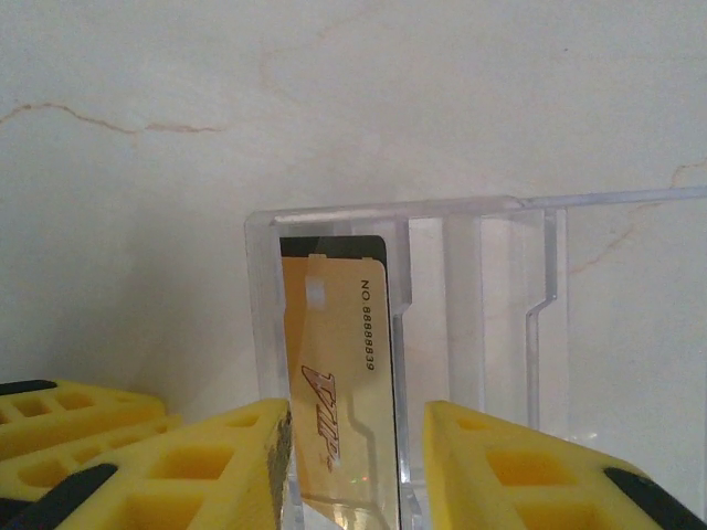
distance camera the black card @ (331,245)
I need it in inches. 4.6 in.
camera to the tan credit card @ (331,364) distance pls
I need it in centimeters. 12.4 cm.
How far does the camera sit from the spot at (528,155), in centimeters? 15.1 cm.
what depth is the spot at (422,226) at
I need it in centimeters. 15.5 cm.
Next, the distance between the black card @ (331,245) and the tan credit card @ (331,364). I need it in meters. 0.035 m.
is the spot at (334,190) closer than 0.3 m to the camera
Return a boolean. True
